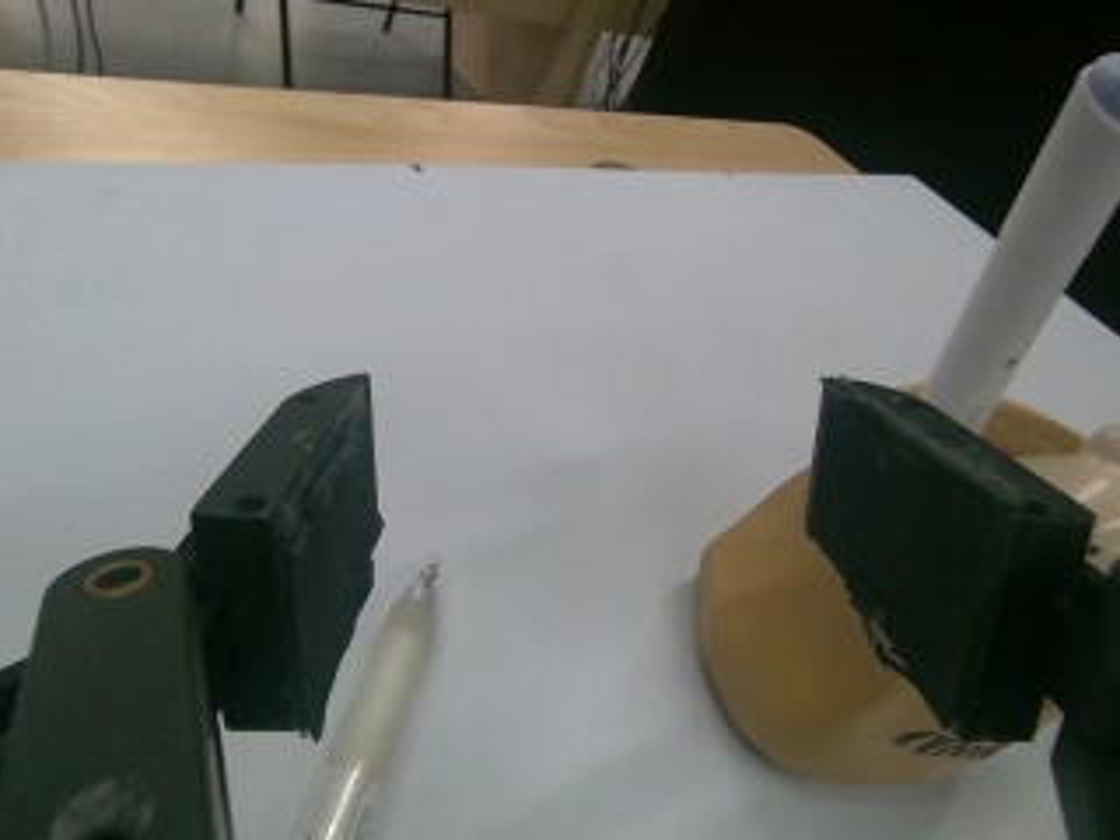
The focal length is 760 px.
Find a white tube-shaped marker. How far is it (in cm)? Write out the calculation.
Position in the image: (1107, 127)
Edge pixels: (1008, 213), (1086, 253)
Apparent size = sqrt((1086 - 1008)**2 + (253 - 213)**2) = 88 px
True size ~ 1.3 cm
Distance = focal length * true size / apparent size = 760 * 1.3 / 88 = 11.2 cm
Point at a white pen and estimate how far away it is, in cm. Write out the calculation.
Position in the image: (376, 715)
Edge pixels: (354, 695), (406, 716)
Apparent size = sqrt((406 - 354)**2 + (716 - 695)**2) = 56 px
True size ~ 1.2 cm
Distance = focal length * true size / apparent size = 760 * 1.2 / 56 = 16.3 cm
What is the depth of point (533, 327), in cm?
27.6
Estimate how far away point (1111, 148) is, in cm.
10.8
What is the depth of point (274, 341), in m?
0.230
